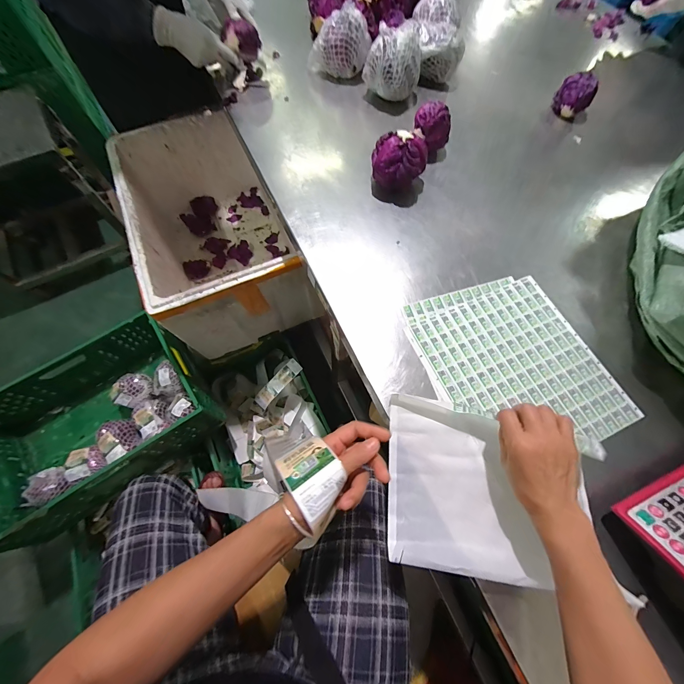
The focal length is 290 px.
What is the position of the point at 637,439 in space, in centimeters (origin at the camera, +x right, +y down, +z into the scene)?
(45.1, 14.9, 44.9)

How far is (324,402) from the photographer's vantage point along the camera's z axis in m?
1.09

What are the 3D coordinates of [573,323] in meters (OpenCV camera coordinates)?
(0.421, -0.034, 0.535)

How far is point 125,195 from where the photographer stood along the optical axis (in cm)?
78.4

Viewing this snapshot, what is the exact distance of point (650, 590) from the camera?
38.4 centimetres

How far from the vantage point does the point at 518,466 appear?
344 mm

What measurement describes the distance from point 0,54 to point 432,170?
154.9 cm

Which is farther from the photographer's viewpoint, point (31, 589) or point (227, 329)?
point (31, 589)

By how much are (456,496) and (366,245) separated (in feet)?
1.50

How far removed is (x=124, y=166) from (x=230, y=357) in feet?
2.20

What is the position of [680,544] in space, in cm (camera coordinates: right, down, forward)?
(39.7, 23.7, 34.5)

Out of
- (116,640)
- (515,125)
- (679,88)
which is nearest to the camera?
(116,640)

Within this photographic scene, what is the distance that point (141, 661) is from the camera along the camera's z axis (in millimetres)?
253

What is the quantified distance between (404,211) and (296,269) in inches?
11.52

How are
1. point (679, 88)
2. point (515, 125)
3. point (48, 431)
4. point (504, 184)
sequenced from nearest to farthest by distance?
1. point (504, 184)
2. point (515, 125)
3. point (679, 88)
4. point (48, 431)

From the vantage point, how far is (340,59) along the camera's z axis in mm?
722

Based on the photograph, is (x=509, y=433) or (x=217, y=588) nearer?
(x=217, y=588)

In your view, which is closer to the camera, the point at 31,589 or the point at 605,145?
the point at 605,145

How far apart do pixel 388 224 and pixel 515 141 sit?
0.42 m

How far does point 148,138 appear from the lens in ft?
2.85

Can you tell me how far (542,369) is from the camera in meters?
0.49

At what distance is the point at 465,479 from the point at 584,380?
0.26 meters

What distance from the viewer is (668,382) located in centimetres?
50.7
